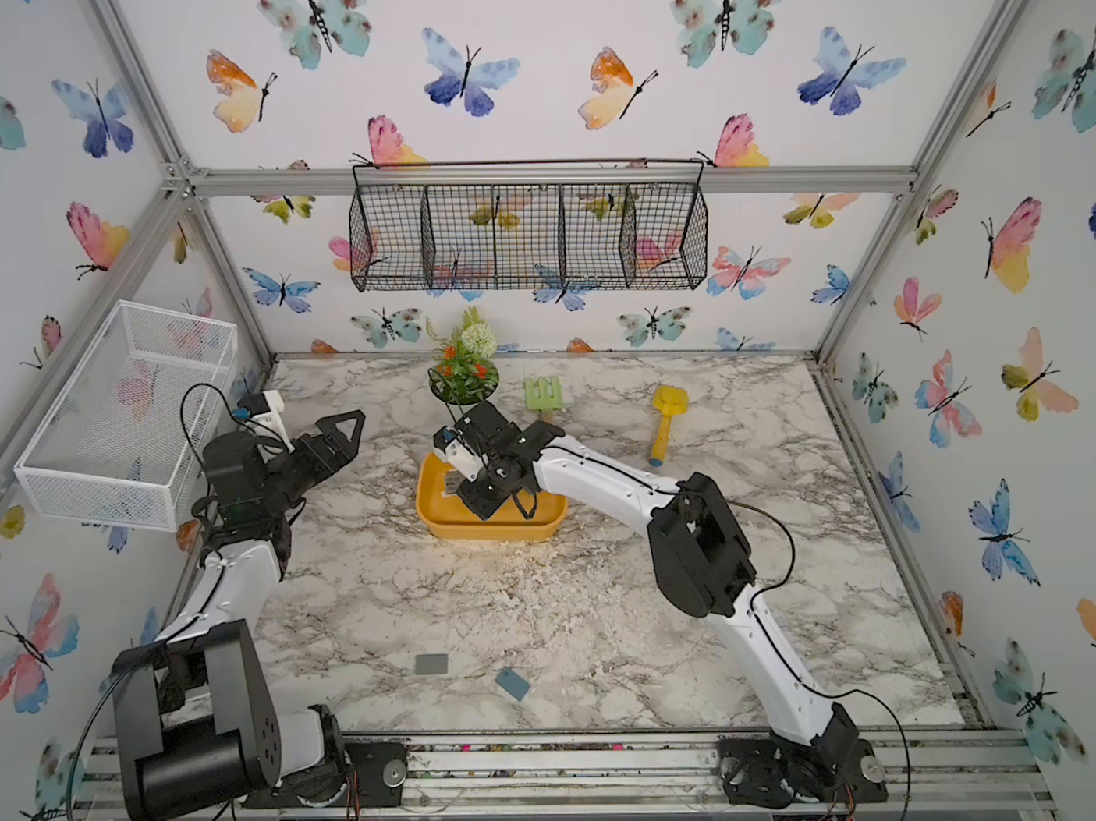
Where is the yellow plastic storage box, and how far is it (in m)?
(446, 516), 0.996 m
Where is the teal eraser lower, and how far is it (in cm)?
(508, 678), 83.0 cm
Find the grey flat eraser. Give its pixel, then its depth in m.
(427, 663), 0.852 m
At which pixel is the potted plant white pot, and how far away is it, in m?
(464, 369), 0.983 m
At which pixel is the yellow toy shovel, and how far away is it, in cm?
(670, 402), 112.5 cm
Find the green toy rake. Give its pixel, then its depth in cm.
(545, 395), 117.1 cm
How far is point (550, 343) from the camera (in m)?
1.26
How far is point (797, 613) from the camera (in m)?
0.89
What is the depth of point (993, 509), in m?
0.83
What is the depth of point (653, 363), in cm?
123.3
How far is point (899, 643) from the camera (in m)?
0.86
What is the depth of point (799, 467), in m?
1.06
